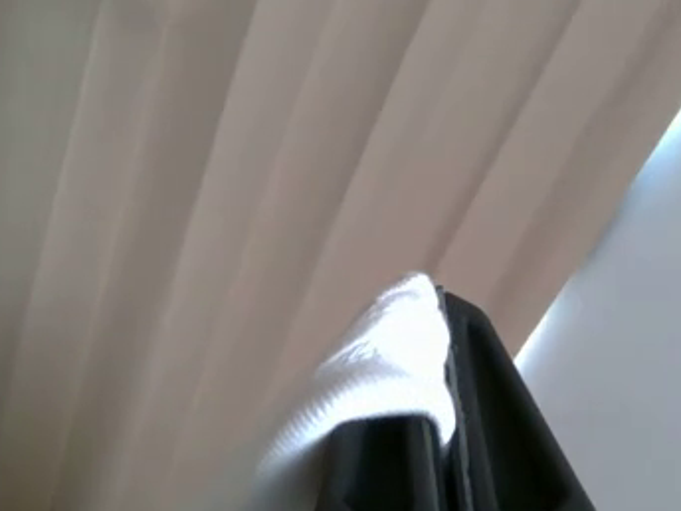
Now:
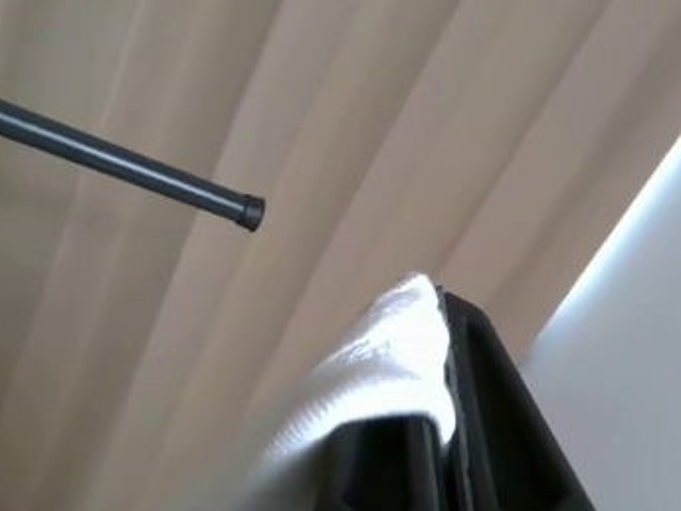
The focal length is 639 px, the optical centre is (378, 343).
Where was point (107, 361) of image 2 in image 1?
[159, 203]
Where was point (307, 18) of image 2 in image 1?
out of view
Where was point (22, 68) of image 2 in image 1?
out of view
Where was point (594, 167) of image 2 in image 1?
out of view
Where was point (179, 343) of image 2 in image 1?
[241, 178]
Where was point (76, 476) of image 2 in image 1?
[127, 356]
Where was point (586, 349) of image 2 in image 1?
out of view
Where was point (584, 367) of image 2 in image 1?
out of view
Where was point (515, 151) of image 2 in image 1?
out of view
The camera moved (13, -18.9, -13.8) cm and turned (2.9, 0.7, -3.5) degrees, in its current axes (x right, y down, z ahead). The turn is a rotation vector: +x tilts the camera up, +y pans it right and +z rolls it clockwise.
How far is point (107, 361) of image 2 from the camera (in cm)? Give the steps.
Match in image 1: (159, 203)
Lens distortion: small
Corrected for the turn = (159, 203) rotated by (-2.9, -0.7, 3.5) degrees = (160, 223)
Disparity in y = 223 - 361 = -138 px
Pixels from centre = 223 - 343 = -120 px
Depth = (focal length * move down - pixels from centre * move ahead) / disparity = (639 * (-18.9) - (-120) * (-13.8)) / (-138) = (-12077.1 - 1656) / (-138) = -13733.1 / (-138) = 99.5 cm
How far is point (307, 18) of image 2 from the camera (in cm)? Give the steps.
Match in image 1: out of view, so can't triangulate
Estimated depth ~ 77.3 cm
